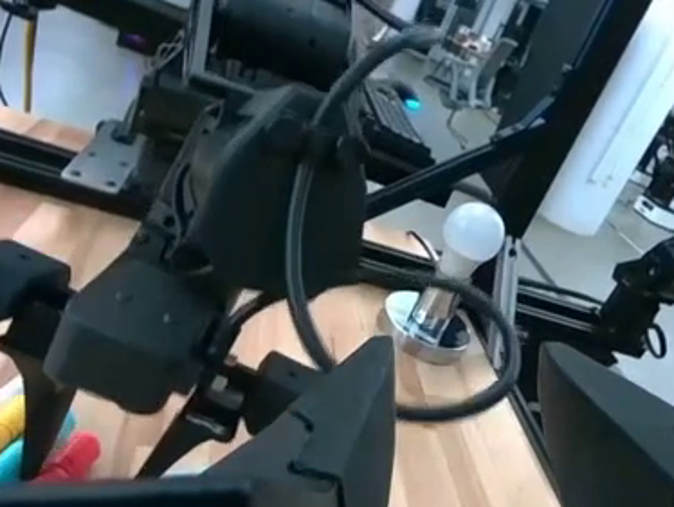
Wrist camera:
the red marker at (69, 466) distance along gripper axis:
15.1cm
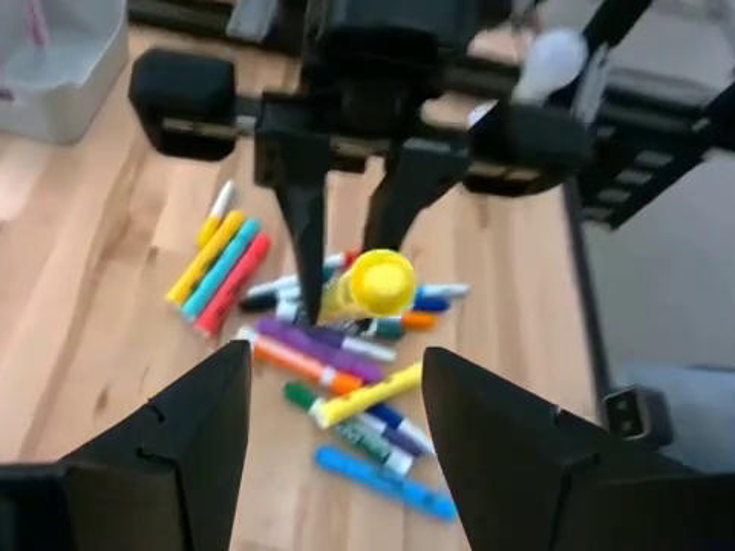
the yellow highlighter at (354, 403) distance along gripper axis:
25.0cm
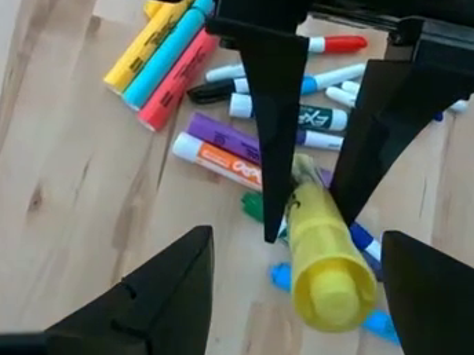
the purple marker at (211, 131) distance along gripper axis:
23.1cm
